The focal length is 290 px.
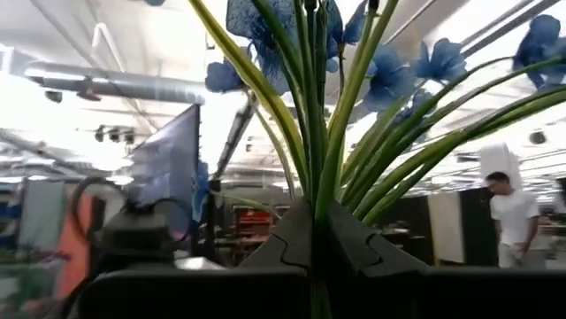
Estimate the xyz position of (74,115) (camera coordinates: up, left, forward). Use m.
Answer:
(0.577, 2.709, 3.662)

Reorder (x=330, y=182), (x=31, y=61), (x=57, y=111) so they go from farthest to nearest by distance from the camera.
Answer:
(x=57, y=111) > (x=31, y=61) > (x=330, y=182)

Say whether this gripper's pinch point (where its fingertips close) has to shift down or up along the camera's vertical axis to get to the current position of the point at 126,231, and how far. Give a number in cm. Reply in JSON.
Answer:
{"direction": "down", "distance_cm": 5.7}

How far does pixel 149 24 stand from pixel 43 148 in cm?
245.2

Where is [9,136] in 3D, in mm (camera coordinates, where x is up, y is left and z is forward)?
(301, 3376, 3486)

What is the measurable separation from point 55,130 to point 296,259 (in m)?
4.797

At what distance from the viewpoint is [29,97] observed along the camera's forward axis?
3.255m

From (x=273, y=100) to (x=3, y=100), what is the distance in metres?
4.393

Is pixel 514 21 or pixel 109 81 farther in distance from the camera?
pixel 109 81

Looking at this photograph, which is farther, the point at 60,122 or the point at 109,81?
the point at 60,122

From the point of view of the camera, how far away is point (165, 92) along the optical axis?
3065mm

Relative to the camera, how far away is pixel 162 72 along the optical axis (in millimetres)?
3250

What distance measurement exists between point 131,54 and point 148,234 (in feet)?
10.818

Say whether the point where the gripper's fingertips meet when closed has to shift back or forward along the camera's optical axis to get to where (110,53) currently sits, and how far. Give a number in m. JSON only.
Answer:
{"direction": "forward", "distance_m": 2.854}

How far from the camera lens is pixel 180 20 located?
8.993 feet

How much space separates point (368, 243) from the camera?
0.069m

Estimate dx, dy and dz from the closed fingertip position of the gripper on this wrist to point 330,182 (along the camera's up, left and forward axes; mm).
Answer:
(11, -5, -9)

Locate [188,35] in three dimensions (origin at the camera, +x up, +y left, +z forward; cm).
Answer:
(125.8, 97.8, 288.1)

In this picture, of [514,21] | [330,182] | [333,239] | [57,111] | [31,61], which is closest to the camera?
[333,239]

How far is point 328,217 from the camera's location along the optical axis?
86 mm

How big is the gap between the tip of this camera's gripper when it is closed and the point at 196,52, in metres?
3.323

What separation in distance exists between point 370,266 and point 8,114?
4628mm

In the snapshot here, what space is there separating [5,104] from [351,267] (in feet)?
14.658

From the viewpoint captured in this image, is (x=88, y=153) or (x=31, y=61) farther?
(x=88, y=153)

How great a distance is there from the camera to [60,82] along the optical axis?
2996 mm

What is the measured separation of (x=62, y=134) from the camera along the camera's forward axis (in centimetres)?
384.1

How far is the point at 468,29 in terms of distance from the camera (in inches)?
105.31
